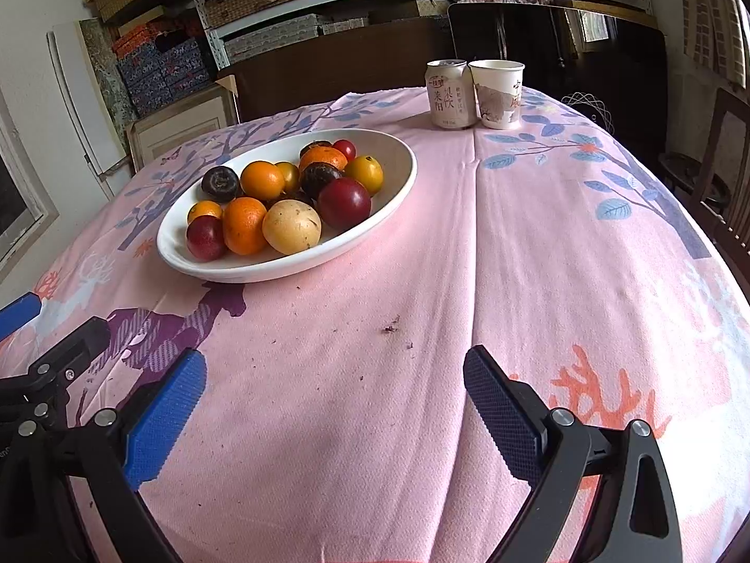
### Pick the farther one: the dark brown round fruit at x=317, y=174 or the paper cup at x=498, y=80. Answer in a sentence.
Between the dark brown round fruit at x=317, y=174 and the paper cup at x=498, y=80, the one lying at greater depth is the paper cup.

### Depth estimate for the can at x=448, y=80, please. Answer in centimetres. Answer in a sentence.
In this image, the depth of the can at x=448, y=80 is roughly 34.0 cm.

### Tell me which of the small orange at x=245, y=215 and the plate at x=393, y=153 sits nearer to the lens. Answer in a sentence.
Between the plate at x=393, y=153 and the small orange at x=245, y=215, the nearer to the camera turns out to be the small orange.

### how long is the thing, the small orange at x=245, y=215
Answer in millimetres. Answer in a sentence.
The real-world length of the small orange at x=245, y=215 comes to approximately 45 mm.

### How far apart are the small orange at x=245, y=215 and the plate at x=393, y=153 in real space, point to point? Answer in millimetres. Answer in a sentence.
The distance separating the small orange at x=245, y=215 and the plate at x=393, y=153 is roughly 163 mm.

